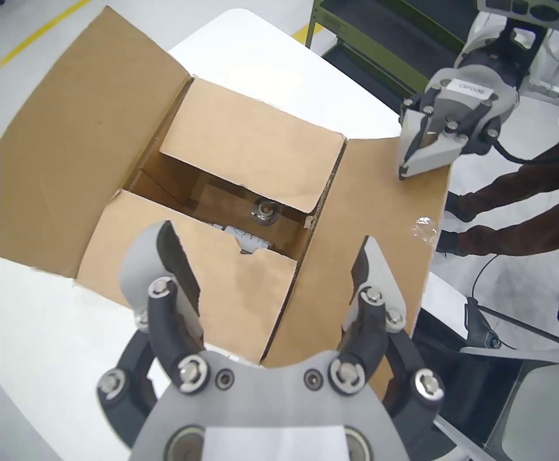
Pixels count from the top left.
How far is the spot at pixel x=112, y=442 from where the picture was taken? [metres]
Approximately 0.319 metres.
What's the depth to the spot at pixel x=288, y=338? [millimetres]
Approximately 217 millimetres.
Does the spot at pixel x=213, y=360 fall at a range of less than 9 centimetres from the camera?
Yes.
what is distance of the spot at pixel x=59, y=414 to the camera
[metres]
Approximately 0.322 metres.
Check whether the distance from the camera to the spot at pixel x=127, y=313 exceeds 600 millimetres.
No.
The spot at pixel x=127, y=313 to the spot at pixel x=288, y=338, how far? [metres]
Approximately 0.315 metres.
